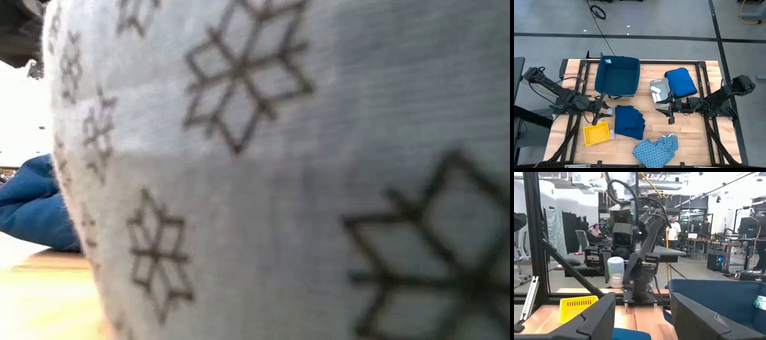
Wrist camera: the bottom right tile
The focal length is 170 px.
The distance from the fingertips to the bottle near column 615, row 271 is 0.271 m.
